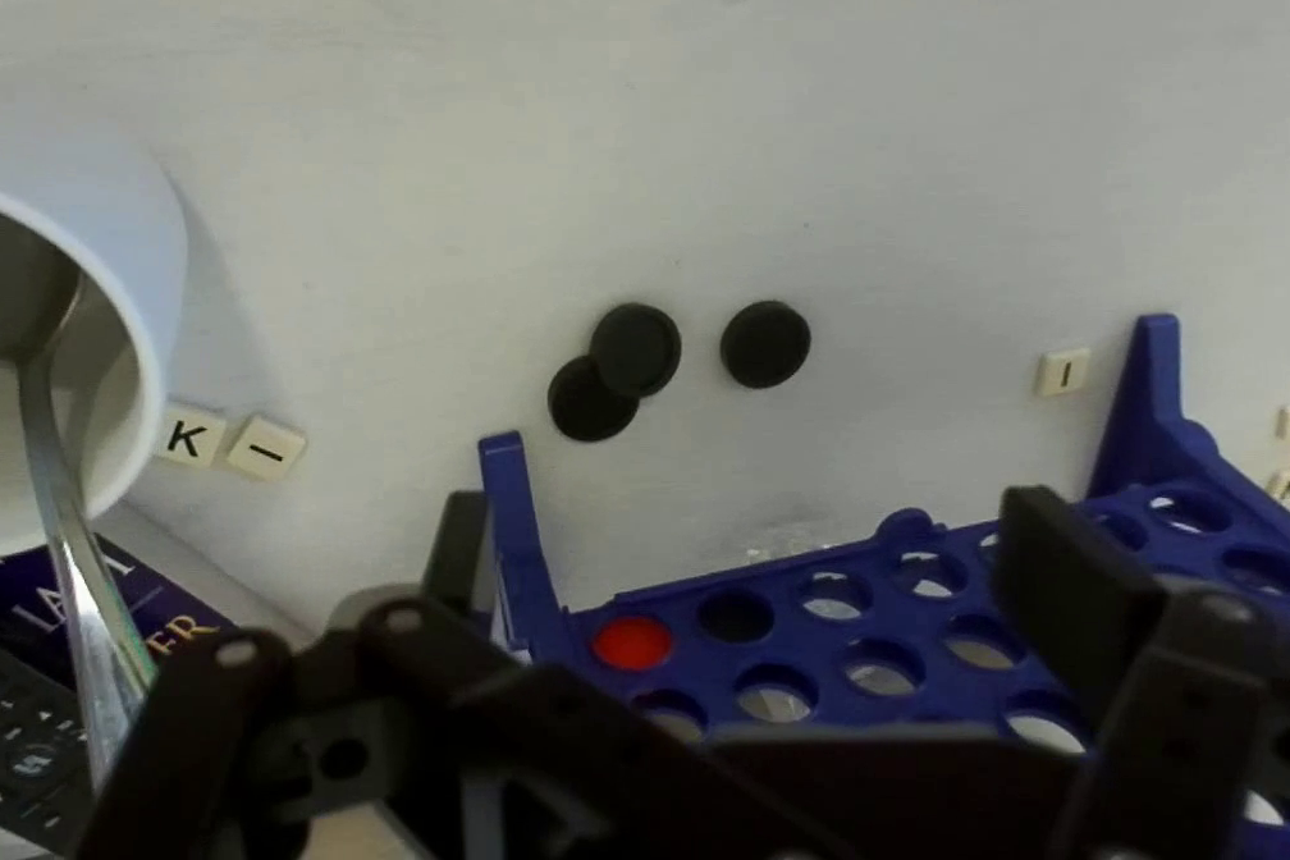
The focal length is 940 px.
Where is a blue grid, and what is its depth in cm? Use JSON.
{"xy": [703, 662], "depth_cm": 29.0}
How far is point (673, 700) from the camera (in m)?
0.284
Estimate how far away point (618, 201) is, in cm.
28.6
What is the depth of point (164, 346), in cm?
19.0
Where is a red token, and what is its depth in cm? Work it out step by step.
Position in the image: (632, 644)
Opposite edges: (591, 643), (672, 643)
Size in the image = 672 - 591 = 81 px
Real size: about 2.6 cm
Distance = focal length * real size / size in the image = 940 * 2.6 / 81 = 30.2 cm
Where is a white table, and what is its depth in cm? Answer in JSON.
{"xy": [362, 170], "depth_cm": 26.0}
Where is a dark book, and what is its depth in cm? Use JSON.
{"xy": [155, 589], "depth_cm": 29.0}
